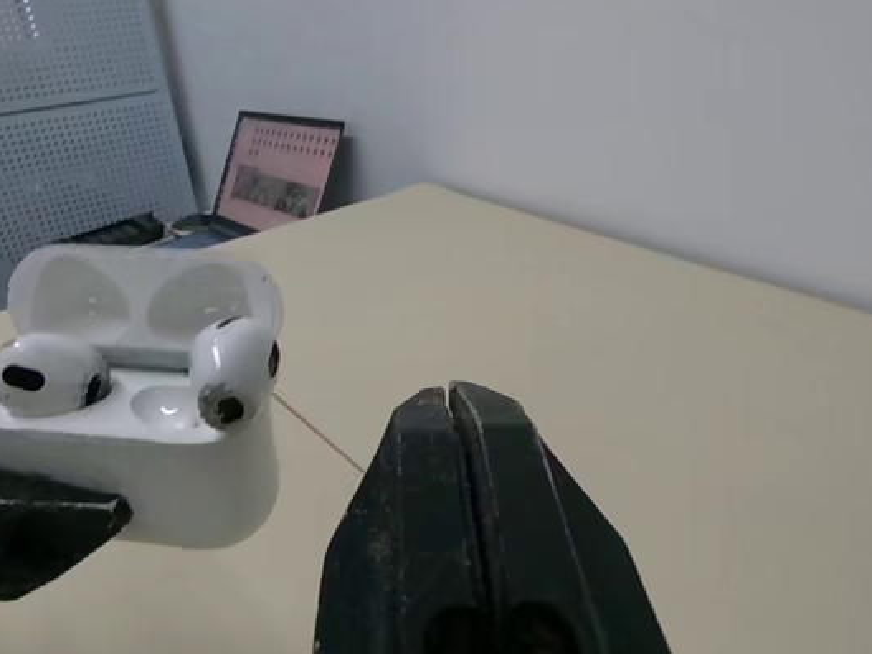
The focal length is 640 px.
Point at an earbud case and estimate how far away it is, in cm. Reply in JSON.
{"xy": [200, 484], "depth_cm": 12.5}
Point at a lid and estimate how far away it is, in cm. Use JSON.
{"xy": [134, 303], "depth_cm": 13.5}
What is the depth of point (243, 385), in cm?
12.0
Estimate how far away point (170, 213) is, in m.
1.317
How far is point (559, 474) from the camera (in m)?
0.071
